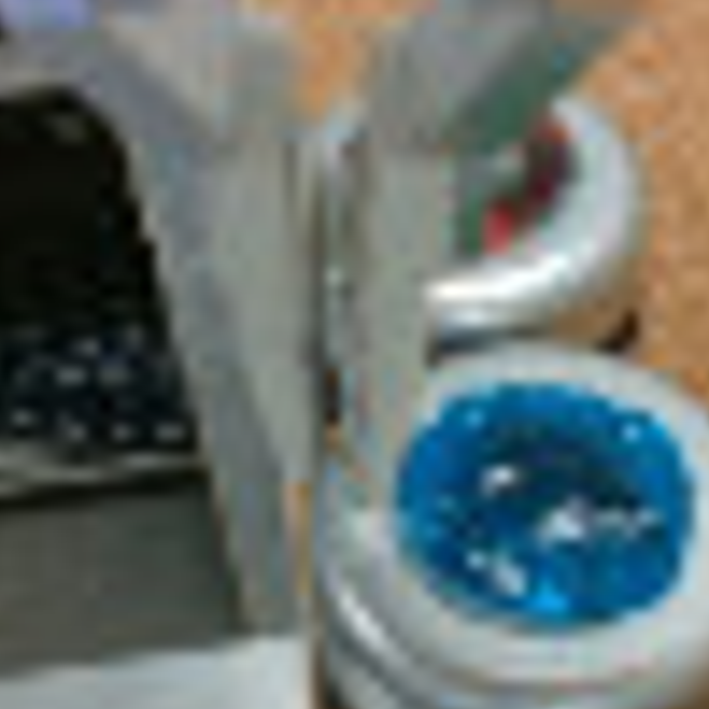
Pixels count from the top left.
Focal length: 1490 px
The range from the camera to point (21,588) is 1.82 m.
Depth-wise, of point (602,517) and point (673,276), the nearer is point (602,517).
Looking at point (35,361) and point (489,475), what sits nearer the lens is point (489,475).
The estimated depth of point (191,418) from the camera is 1.83 m.
